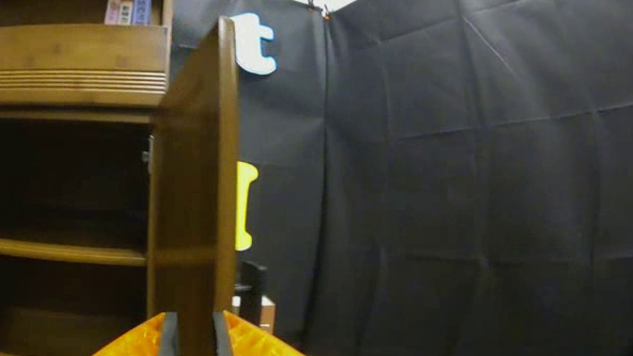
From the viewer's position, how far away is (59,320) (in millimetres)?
589

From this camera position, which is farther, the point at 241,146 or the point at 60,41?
the point at 241,146

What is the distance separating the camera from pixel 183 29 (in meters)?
1.018

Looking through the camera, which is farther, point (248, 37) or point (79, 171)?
point (248, 37)

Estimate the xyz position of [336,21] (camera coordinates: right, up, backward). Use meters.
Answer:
(0.131, 0.708, -1.287)

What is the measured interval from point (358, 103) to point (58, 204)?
98.3cm

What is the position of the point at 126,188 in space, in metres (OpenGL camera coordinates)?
(-0.441, -0.032, -0.712)

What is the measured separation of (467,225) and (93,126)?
2.830 ft

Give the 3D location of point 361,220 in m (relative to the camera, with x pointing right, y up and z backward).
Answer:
(0.149, -0.150, -1.092)

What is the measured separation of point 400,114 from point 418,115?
0.220 feet

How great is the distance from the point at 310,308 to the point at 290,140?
0.689 meters

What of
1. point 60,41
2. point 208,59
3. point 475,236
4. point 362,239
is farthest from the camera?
point 362,239

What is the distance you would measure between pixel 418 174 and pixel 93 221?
2.833 ft

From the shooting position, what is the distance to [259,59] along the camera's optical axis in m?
1.129

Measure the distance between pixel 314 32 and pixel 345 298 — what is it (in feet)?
3.743

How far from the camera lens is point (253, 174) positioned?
1100mm

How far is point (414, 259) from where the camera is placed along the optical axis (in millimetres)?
928

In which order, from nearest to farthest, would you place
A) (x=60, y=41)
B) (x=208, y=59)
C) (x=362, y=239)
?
1. (x=208, y=59)
2. (x=60, y=41)
3. (x=362, y=239)

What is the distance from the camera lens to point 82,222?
0.604m

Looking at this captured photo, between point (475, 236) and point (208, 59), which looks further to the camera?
point (475, 236)

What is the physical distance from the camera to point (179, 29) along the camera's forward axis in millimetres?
1012

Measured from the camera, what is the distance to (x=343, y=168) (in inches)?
46.52

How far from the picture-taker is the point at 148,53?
416mm
